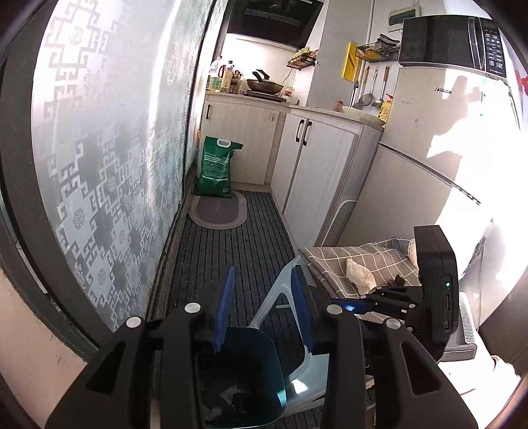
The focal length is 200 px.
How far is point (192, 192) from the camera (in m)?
1.332
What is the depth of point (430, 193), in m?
0.365
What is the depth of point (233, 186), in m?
1.577
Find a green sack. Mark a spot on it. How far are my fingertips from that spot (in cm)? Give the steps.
Where the fingertips would meet: at (261, 271), depth ≈ 13.1 cm
Green sack: at (213, 182), depth ≈ 136.1 cm
Ahead = object depth - fingertip depth = 136.1 - 13.1 = 123.0 cm
Right of the fingertips ≈ -33.2 cm
Down from the fingertips ≈ -28.6 cm
Straight-line distance = √(ahead² + right² + down²) = √(123.0² + (-33.2)² + (-28.6)²) = 130.6 cm
